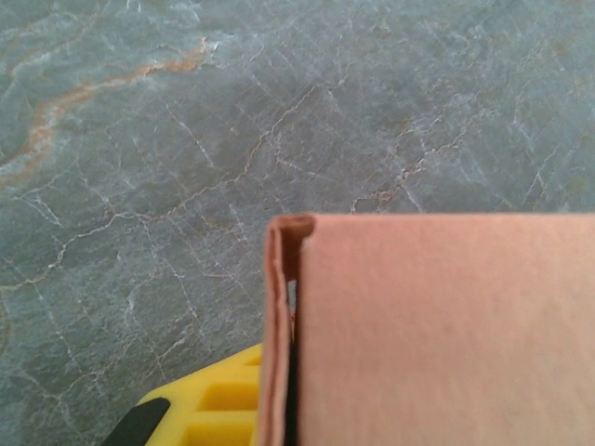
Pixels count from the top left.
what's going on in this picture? a close-up of a brownish-pink cardboard piece with a folded edge partly covers a yellow and black object, with a grey veined stone-look surface behind them.
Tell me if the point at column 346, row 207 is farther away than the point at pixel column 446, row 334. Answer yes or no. yes
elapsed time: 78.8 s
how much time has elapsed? 78.8 s
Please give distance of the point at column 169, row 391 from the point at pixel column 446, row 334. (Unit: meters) approx. 0.048 m
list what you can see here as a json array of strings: ["brownish-pink cardboard panel", "yellow and black object", "grey marbled surface with pale and rusty veins"]
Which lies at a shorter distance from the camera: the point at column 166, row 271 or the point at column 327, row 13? the point at column 166, row 271
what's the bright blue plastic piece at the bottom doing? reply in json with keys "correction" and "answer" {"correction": "the plastic-looking piece at the bottom is yellow with a black part, not blue", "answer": "it's partly hidden behind the brownish-pink cardboard"}
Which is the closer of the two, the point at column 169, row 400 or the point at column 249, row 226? the point at column 169, row 400
